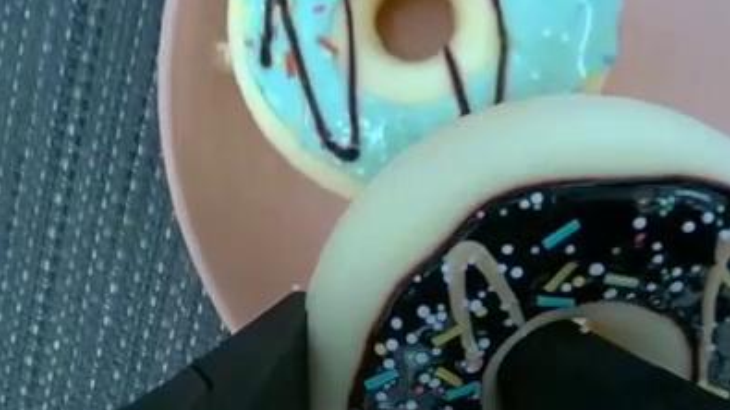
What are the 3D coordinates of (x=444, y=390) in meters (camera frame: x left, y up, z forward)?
(-0.011, -0.027, 0.087)

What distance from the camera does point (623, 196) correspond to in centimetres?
8.1

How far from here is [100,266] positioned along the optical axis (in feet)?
0.573

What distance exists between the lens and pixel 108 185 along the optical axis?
172 millimetres

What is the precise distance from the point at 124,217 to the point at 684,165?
0.144 m

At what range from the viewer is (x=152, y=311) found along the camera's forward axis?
173 mm

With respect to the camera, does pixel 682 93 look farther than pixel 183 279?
No

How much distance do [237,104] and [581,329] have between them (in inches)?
3.63

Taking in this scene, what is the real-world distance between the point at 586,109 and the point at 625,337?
0.112ft

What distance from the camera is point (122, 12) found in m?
0.166

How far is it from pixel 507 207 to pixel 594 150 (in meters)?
0.016

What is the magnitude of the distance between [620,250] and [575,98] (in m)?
0.026

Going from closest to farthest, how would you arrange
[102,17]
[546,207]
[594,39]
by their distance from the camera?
[546,207] → [594,39] → [102,17]

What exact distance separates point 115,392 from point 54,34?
0.107 meters

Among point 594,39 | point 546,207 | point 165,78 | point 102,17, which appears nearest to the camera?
point 546,207

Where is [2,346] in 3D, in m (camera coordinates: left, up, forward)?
(0.114, -0.044, 0.183)

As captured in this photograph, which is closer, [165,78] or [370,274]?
[370,274]

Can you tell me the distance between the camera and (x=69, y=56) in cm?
17.1

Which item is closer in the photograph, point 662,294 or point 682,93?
point 662,294

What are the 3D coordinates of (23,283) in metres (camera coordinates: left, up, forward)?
(0.105, -0.024, 0.180)

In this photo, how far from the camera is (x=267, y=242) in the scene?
145 millimetres

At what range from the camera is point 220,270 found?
14.0 cm

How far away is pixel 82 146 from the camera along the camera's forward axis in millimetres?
172
